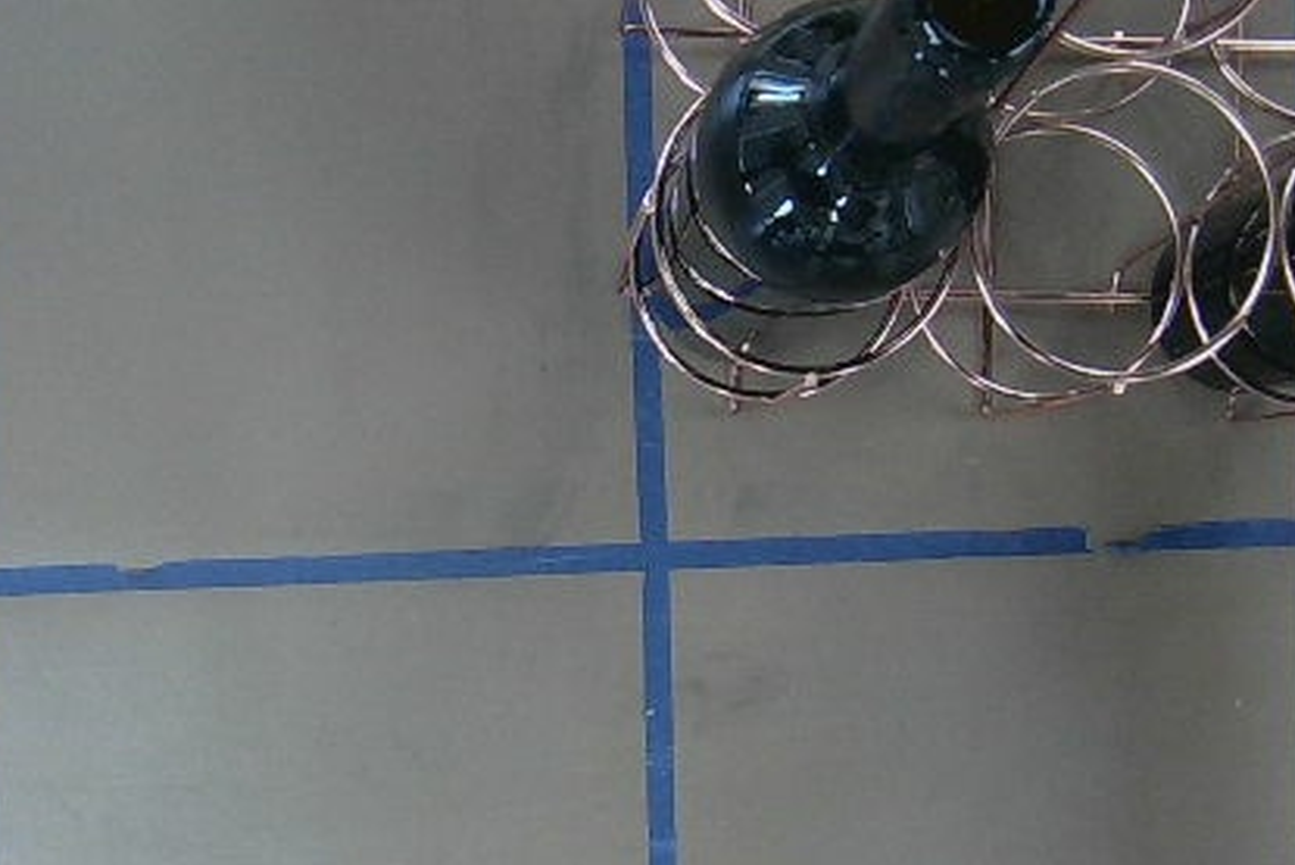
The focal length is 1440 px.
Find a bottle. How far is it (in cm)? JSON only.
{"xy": [840, 145], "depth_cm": 31.9}
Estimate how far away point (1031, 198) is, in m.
0.50
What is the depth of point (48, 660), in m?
0.51
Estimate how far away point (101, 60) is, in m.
0.50
